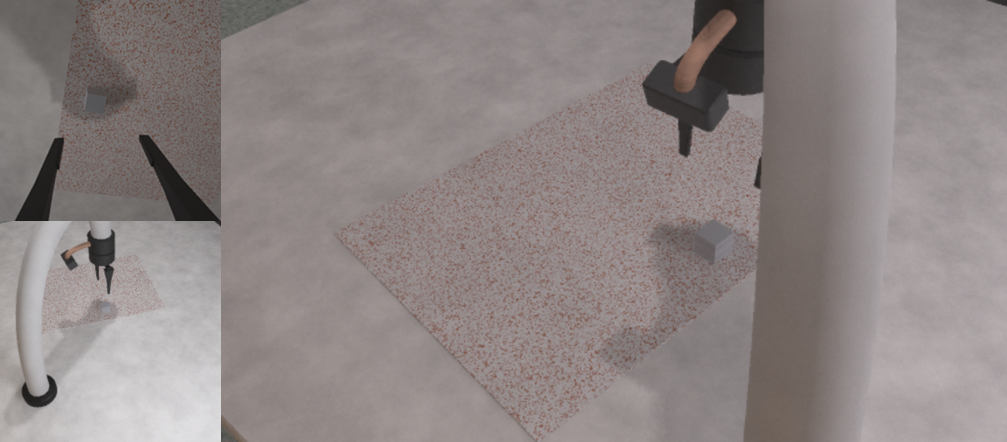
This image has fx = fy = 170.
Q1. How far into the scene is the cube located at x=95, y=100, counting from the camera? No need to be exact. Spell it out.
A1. twenty-two centimetres

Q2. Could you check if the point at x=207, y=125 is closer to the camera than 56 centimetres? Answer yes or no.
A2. yes

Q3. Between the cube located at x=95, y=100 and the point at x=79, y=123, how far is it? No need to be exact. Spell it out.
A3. six centimetres

